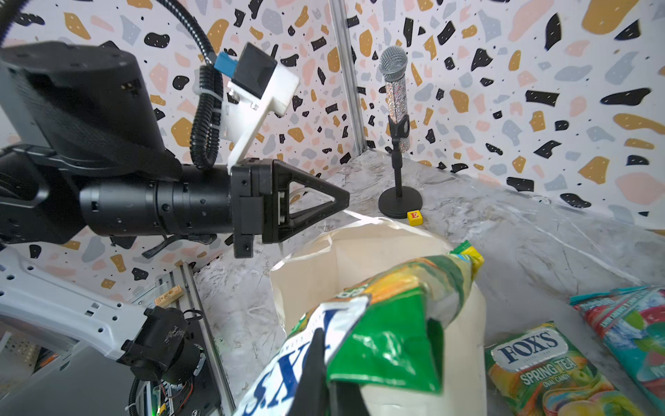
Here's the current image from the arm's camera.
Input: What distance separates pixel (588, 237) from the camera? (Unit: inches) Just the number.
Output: 17.2
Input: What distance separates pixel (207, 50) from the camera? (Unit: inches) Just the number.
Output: 7.0
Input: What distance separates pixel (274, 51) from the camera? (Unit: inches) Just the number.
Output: 25.7
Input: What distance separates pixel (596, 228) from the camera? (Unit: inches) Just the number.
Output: 17.6
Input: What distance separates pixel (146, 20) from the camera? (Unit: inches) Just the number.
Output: 19.2
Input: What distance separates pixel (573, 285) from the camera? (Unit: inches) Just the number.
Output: 15.2
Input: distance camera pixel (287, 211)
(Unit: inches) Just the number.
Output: 8.1
